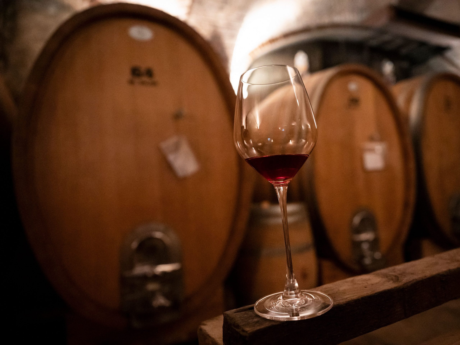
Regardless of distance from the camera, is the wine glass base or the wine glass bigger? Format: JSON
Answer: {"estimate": "wine glass"}
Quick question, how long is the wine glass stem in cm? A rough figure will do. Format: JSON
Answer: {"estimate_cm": 10}
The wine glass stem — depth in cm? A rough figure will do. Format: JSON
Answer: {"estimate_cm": 36}
